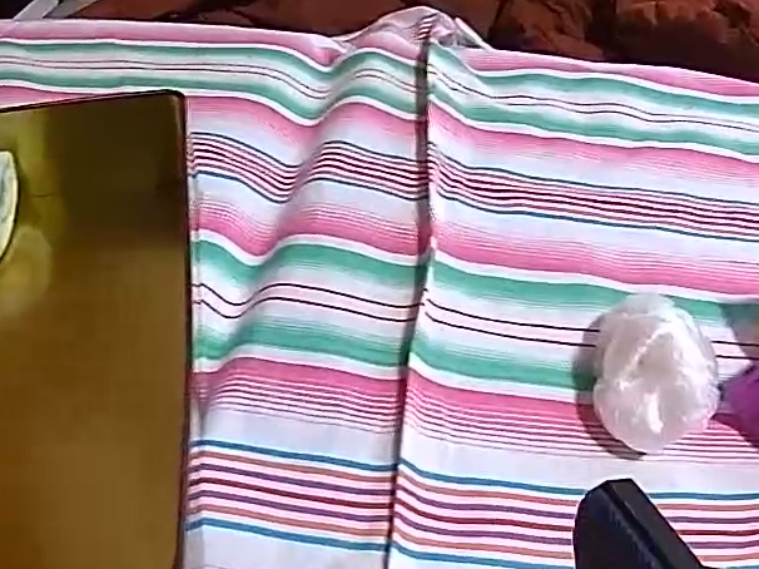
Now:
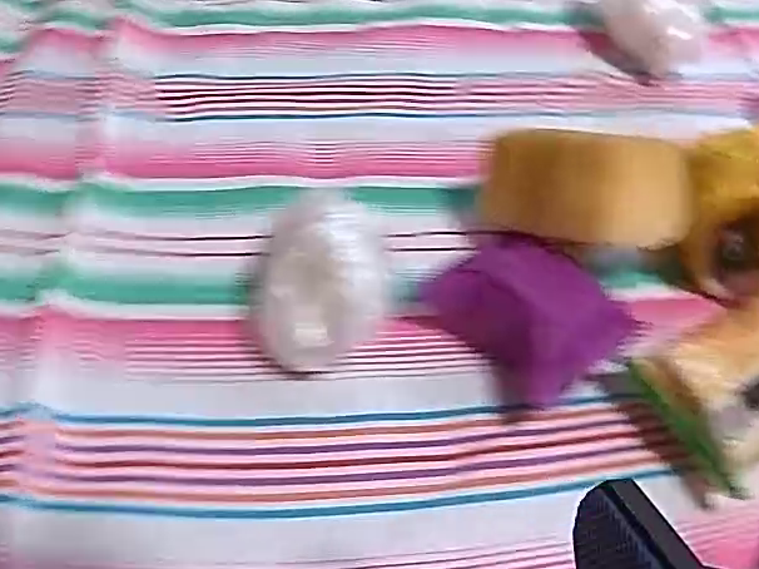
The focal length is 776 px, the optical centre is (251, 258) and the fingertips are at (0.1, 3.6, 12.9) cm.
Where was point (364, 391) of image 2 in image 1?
[678, 473]
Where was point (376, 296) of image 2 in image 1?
[708, 395]
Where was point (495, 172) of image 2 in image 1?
out of view
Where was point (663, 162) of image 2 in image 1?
out of view
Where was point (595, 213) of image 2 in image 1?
out of view
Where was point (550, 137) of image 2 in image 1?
out of view
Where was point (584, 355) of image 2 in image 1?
out of view
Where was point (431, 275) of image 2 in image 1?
[729, 379]
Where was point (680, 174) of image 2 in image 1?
out of view
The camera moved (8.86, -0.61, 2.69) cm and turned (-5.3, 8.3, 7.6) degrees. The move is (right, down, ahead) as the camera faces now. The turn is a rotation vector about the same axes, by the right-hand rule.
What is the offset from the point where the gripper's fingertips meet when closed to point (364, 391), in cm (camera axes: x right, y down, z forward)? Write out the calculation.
In image 1: (678, 473)
Lens distortion: too large to triangulate
Depth by eye ≈ 24.1 cm
Right of the camera = (x - centre x) * depth / focal length = (364 - 251) * 24.1 / 776 = 3.5 cm
Down from the camera = (y - centre y) * depth / focal length = (391 - 258) * 24.1 / 776 = 4.1 cm
Offset = (right, down, depth) - fingertips = (3.5, 4.1, 24.1) - (0.1, 3.6, 12.9) = (3.4, 0.5, 11.2) cm
Would the fingertips close on that exact spot? no
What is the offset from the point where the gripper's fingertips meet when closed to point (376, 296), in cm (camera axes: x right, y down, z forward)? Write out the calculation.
In image 1: (708, 395)
Lens distortion: too large to triangulate
Depth by eye ≈ 23.1 cm
Right of the camera = (x - centre x) * depth / focal length = (376 - 251) * 23.1 / 776 = 3.7 cm
Down from the camera = (y - centre y) * depth / focal length = (296 - 258) * 23.1 / 776 = 1.1 cm
Offset = (right, down, depth) - fingertips = (3.7, 1.1, 23.1) - (0.1, 3.6, 12.9) = (3.6, -2.5, 10.2) cm
Would the fingertips close on that exact spot? no
